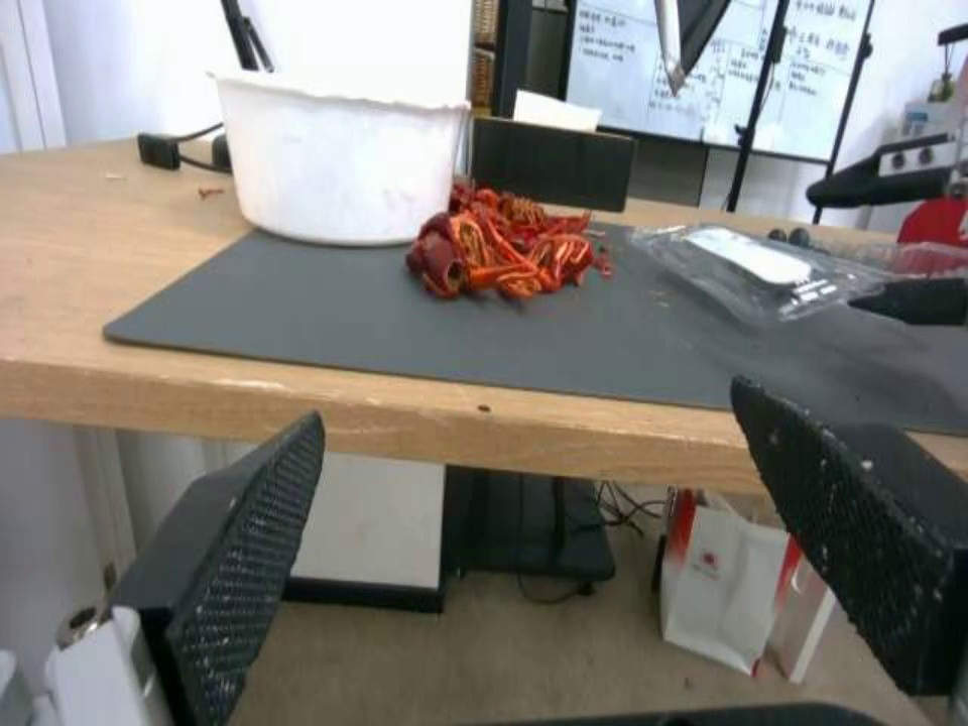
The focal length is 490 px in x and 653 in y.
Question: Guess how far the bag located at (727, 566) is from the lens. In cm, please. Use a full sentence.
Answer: The bag located at (727, 566) has a depth from the camera of 105.1 cm.

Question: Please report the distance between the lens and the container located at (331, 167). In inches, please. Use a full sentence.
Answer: The container located at (331, 167) appears at a camera distance of 14.6 in.

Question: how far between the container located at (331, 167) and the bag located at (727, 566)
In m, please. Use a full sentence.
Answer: The distance separating the container located at (331, 167) and the bag located at (727, 566) is roughly 1.034 m.

